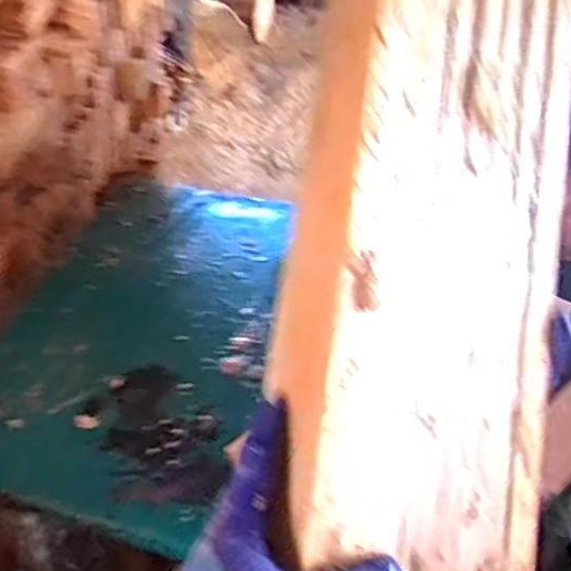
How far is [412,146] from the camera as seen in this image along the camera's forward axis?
41.4 centimetres

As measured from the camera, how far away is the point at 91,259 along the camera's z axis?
1110 mm

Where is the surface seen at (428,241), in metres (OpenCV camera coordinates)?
(0.084, -0.027, 0.410)

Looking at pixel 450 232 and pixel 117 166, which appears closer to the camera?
pixel 450 232

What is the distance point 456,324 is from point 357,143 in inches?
4.72

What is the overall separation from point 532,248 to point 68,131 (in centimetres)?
97.3

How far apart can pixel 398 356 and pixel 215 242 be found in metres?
0.78

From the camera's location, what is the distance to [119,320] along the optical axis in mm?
1001

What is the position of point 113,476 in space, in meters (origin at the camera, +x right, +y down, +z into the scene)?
(-0.202, 0.223, 0.793)

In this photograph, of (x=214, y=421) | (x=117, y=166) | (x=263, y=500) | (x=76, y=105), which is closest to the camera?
(x=263, y=500)

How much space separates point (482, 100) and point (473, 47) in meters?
0.04

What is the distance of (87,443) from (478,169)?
59.2 centimetres

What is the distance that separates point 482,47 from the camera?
1.483 ft

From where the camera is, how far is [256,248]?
1.12 meters

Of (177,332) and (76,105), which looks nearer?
(177,332)

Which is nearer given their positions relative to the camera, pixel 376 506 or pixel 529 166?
pixel 376 506

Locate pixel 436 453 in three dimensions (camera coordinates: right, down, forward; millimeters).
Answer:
(83, 93, 396)

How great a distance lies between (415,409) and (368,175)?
0.14 m

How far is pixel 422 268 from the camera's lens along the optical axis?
1.317ft

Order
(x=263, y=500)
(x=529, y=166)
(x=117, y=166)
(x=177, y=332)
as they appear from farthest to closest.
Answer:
(x=117, y=166) > (x=177, y=332) > (x=529, y=166) > (x=263, y=500)

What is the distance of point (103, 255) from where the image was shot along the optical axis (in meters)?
1.12

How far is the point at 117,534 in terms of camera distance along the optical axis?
0.75m

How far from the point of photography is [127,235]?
1151 millimetres
